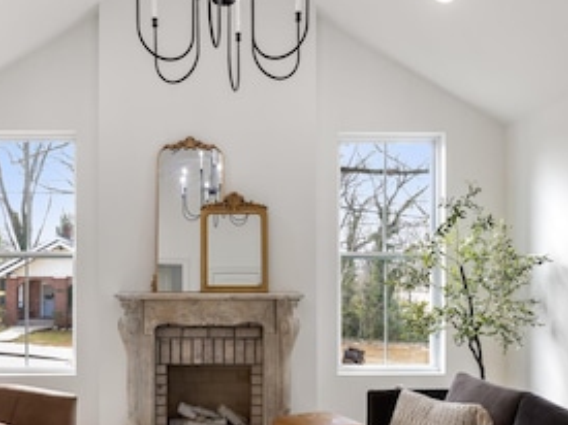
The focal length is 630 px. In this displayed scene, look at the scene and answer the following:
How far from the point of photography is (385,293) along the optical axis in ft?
16.8

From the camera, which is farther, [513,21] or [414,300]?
[414,300]

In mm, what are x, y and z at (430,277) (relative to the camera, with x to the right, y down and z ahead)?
(1140, 534, 5107)

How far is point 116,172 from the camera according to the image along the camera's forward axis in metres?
4.67

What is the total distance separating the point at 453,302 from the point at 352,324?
0.79 meters

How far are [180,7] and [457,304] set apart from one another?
120 inches

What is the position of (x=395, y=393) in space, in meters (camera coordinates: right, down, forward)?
(0.64, 1.07, 3.69)

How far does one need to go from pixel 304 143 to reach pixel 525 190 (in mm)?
1690

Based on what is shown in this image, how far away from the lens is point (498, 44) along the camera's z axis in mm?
4259

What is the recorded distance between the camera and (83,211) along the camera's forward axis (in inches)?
188

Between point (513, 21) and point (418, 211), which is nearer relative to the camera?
point (513, 21)

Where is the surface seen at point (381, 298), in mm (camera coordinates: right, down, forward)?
(762, 705, 5122)

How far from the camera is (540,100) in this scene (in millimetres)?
4690

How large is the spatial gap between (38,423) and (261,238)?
2113 mm

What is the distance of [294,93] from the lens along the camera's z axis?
4922 mm

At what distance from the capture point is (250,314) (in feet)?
15.0

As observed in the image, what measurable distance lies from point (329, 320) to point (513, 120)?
209 cm

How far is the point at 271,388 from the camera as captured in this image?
4553 mm

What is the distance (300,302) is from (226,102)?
5.29ft

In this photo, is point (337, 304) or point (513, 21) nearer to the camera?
point (513, 21)

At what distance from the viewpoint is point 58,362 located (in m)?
4.78
